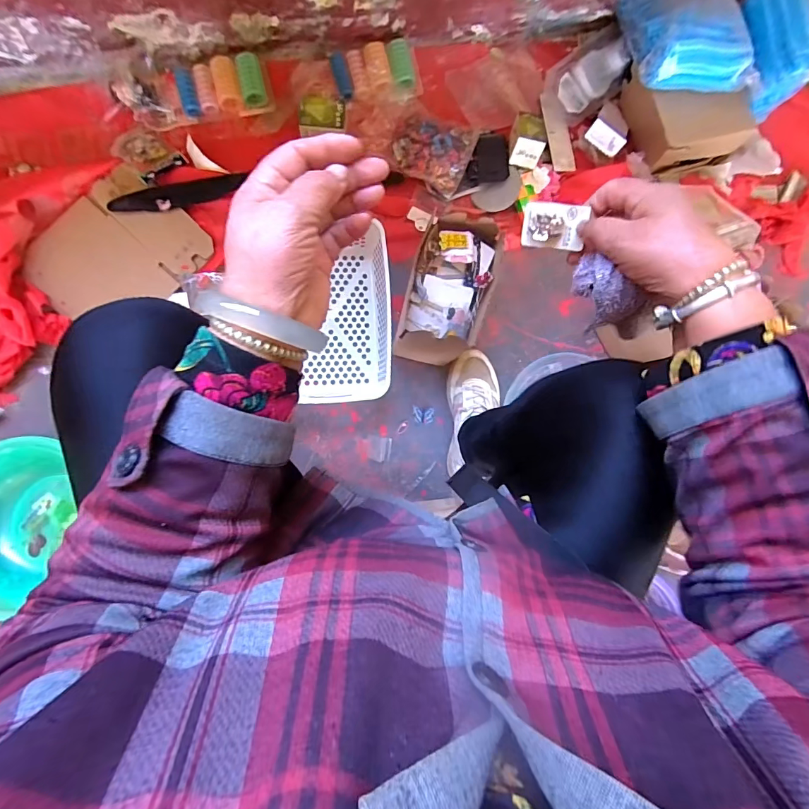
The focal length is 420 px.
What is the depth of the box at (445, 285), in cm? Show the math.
Endpoints: (467, 215), (429, 365)
Real size ≈ 25.8 cm
Apparent size = √((467 − 429)² + (365 − 215)²) = 155 px
Depth = focal length × real size / apparent size = 420 × 25.8 / 155 = 69.9 cm
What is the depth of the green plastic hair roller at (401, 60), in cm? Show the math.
Endpoints: (396, 38), (408, 89)
Real size ≈ 9.2 cm
Apparent size = √((408 − 396)² + (89 − 38)²) = 52 px
Depth = focal length × real size / apparent size = 420 × 9.2 / 52 = 74.3 cm
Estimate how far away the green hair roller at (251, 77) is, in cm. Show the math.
Endpoints: (245, 51), (257, 109)
Real size ≈ 10.2 cm
Apparent size = √((257 − 245)² + (109 − 51)²) = 59 px
Depth = focal length × real size / apparent size = 420 × 10.2 / 59 = 72.6 cm
